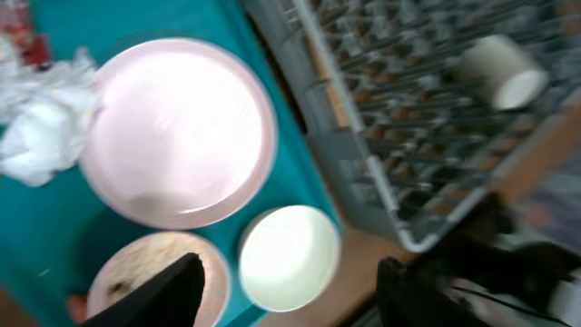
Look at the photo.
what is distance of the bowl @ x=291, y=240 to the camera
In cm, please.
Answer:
34.7 cm
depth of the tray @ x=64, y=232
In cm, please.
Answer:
27.1 cm
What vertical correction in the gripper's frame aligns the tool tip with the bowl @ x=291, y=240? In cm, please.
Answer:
16.1 cm down
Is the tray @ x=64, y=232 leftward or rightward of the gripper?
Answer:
Left
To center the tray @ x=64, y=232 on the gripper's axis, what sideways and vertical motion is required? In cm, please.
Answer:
21.1 cm to the left, then 10.3 cm down
